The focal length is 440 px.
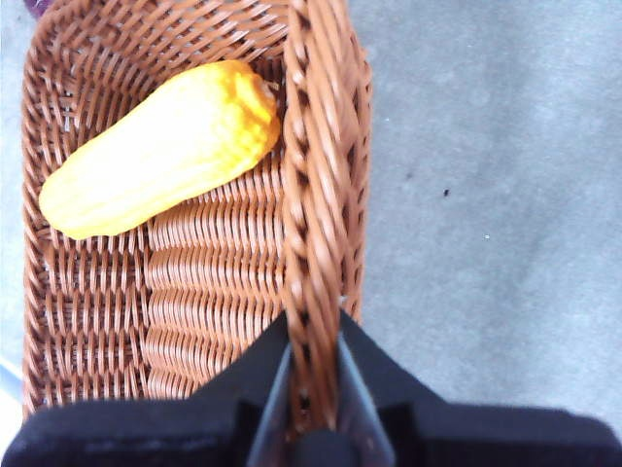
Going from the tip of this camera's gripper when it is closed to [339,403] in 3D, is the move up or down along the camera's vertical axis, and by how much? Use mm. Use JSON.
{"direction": "down", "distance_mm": 18}

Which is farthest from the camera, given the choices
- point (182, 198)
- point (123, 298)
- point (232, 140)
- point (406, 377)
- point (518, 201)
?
point (518, 201)

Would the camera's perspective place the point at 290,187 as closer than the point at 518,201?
Yes

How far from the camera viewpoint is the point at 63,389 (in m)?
0.20

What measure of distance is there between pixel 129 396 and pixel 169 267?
0.07 metres

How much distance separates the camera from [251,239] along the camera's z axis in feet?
0.63

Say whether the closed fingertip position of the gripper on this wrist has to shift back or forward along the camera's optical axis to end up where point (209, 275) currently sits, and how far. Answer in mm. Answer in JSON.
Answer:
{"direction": "forward", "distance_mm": 65}

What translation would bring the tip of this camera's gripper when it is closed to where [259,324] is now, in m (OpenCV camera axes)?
(-0.024, 0.012, 0.045)

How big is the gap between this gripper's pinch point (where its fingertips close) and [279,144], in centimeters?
8.7

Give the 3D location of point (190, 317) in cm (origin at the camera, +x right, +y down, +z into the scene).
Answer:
(-5.9, 4.0, 20.3)

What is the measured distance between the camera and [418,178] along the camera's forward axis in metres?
0.27

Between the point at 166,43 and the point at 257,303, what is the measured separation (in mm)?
126

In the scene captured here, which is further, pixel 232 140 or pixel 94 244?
pixel 94 244

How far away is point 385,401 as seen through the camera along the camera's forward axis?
0.263 ft

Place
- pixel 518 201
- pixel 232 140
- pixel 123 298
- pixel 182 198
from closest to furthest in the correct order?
1. pixel 232 140
2. pixel 182 198
3. pixel 123 298
4. pixel 518 201

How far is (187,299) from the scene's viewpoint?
8.13 inches

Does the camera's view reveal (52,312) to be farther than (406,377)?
Yes

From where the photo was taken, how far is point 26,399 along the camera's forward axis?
20.2 cm

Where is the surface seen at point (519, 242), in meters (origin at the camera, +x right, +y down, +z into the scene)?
(0.116, 0.006, 0.255)

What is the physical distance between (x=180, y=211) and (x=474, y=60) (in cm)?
19.3

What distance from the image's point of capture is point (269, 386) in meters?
0.09

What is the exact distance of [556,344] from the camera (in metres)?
0.25

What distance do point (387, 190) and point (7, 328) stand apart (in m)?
0.32

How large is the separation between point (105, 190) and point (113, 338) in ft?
0.26

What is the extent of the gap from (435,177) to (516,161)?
4.6cm

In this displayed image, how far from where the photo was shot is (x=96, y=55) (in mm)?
209

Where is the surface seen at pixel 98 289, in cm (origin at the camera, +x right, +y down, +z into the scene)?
(-11.1, 2.9, 22.3)
